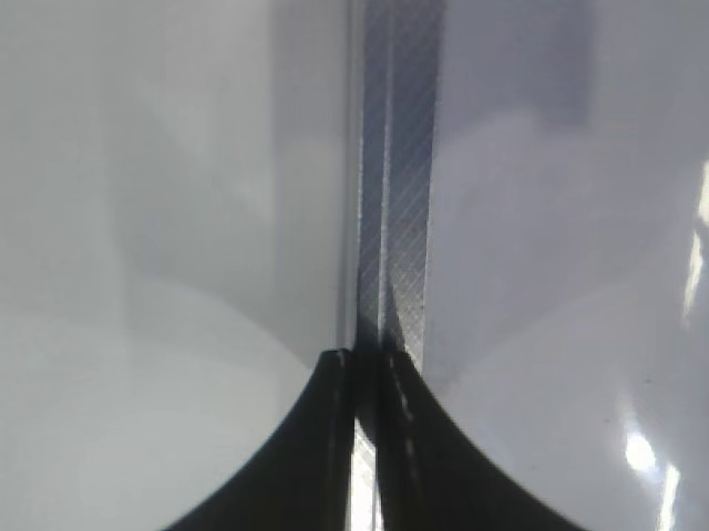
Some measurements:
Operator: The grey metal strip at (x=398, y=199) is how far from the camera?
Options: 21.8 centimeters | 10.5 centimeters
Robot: 10.5 centimeters
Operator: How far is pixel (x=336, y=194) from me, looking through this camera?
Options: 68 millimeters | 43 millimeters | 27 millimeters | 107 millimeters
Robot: 107 millimeters
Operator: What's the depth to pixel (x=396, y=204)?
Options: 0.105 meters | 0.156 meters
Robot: 0.105 meters
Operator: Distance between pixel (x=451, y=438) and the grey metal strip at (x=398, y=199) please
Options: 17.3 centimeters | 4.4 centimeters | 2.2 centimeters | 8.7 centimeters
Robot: 4.4 centimeters
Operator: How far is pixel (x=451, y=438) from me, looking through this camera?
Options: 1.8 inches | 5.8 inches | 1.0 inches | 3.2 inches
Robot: 3.2 inches
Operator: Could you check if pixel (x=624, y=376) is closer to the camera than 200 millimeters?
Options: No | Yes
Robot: Yes
